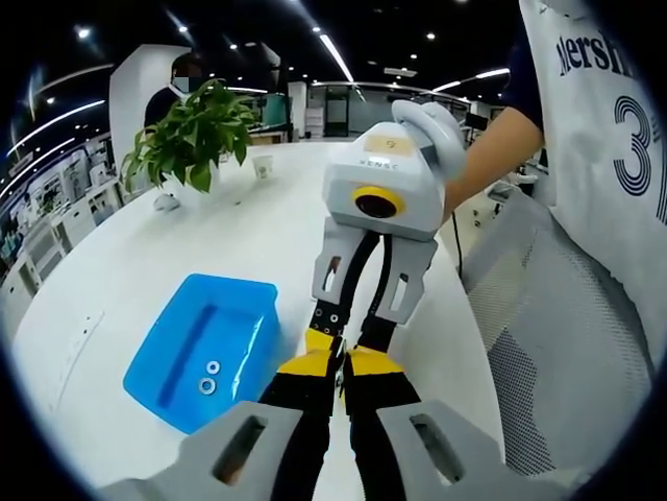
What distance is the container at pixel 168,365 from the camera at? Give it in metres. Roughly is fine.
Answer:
I'd say 0.16 metres.
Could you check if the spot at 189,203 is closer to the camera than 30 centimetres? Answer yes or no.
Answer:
no
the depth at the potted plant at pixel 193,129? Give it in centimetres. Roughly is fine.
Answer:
About 34 centimetres.
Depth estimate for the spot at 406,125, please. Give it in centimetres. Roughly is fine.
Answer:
The spot at 406,125 sits about 11 centimetres away.
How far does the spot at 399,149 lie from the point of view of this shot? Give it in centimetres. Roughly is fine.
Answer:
I'd estimate 10 centimetres.
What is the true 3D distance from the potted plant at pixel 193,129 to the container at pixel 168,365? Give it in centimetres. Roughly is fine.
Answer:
My estimate is 43 centimetres.
